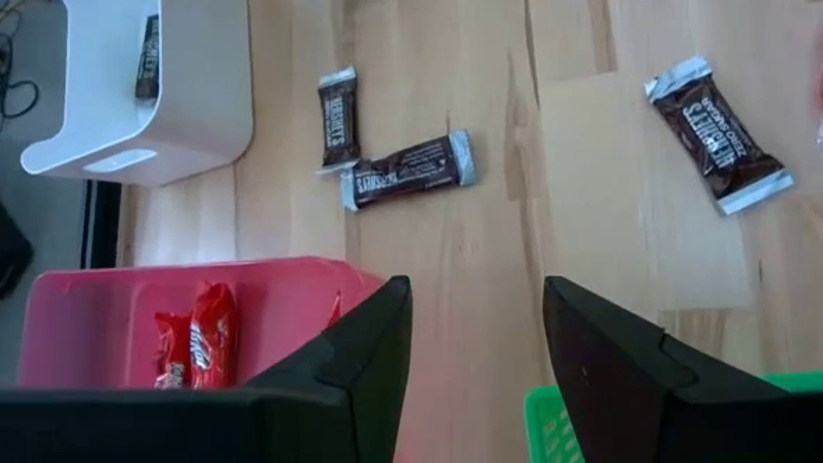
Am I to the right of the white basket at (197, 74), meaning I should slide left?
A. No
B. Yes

B.

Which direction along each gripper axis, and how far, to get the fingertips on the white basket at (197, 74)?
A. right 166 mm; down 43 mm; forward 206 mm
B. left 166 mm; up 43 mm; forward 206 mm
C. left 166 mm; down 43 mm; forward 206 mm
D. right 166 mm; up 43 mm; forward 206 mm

B.

